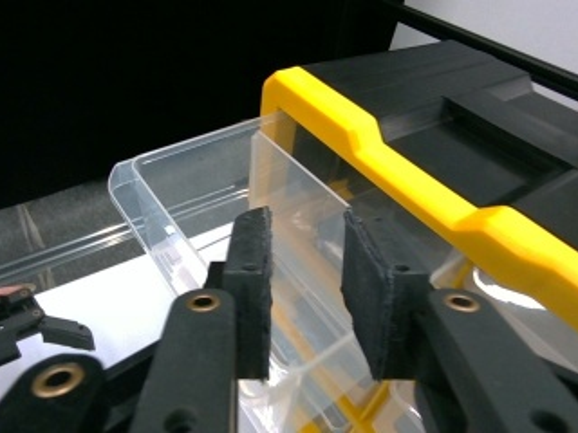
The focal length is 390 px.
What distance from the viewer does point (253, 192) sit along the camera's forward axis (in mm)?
228

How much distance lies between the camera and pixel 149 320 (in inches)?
17.12

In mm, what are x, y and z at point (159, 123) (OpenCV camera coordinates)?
(-465, -335, 1393)

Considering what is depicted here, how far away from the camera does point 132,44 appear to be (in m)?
1.133

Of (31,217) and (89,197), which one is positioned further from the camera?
(89,197)

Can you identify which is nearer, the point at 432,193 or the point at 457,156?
the point at 432,193

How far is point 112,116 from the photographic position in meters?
1.263

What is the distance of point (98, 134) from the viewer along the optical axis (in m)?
1.276

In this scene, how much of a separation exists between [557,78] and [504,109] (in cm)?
88.2

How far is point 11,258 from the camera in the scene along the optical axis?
3.966 ft

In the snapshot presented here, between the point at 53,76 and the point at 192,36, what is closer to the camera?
the point at 53,76

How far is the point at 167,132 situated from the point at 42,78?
462 millimetres

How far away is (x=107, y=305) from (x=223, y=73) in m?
1.135

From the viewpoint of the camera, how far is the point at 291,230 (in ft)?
0.726

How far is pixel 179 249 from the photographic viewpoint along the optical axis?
5.52 inches

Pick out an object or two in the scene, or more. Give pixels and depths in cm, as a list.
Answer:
- drawer (190, 193): 20.0 cm

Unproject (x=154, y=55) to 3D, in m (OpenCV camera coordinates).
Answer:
(-0.417, -0.501, 1.196)

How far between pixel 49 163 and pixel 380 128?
134.9cm
